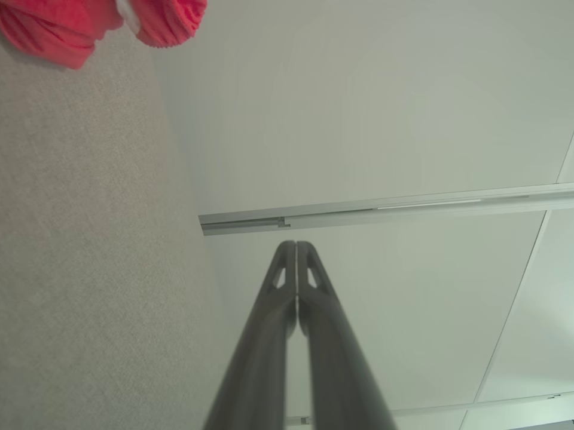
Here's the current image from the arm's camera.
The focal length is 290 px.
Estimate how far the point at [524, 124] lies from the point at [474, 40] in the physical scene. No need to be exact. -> Around 249 mm, point to point.
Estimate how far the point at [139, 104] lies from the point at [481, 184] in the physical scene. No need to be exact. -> Around 806 mm, point to point.
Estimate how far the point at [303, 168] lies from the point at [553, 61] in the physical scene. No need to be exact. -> Around 612 mm, point to point.
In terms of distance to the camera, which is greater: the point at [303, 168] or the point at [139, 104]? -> The point at [303, 168], it's more distant.
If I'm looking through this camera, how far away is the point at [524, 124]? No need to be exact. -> Depth: 680 mm.
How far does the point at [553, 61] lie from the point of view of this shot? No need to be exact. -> Somewhere near 613 mm.
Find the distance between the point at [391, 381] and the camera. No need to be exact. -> Its depth is about 1126 mm.
